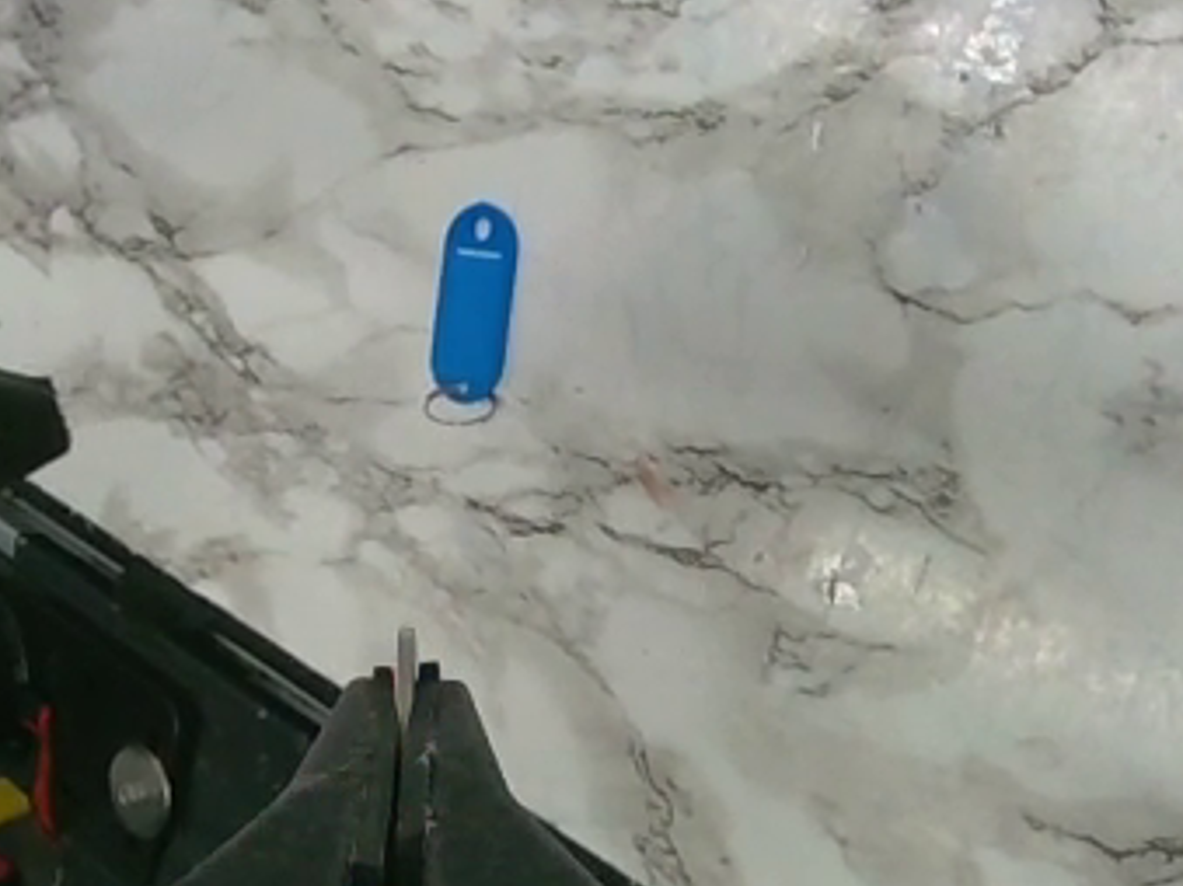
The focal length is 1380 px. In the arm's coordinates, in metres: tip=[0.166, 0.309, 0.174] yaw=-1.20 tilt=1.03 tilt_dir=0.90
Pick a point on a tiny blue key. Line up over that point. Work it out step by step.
Tiny blue key: pixel (479, 245)
Where the gripper would land: (966, 605)
Error right in the picture ~ -0.120 m
Error up in the picture ~ 0.084 m
Picture right, in the arm's axes = (cos(yaw), sin(yaw)) = (cos(-1.20), sin(-1.20)) = (0.362, -0.932)
Picture up, in the arm's axes = (-sin(yaw), cos(yaw)) = (0.932, 0.362)
Move = error right * picture right + error up * picture up = -0.120 * (0.362, -0.932) + 0.084 * (0.932, 0.362) = (0.035, 0.142) m
Goal = tip + move = (0.166, 0.309) + (0.035, 0.142) = (0.201, 0.451) m
Length of the move = sqrt(0.035**2 + 0.142**2) = 0.146 m
Lined up already (within 0.02 m)? 0.146 >= 0.02, so no
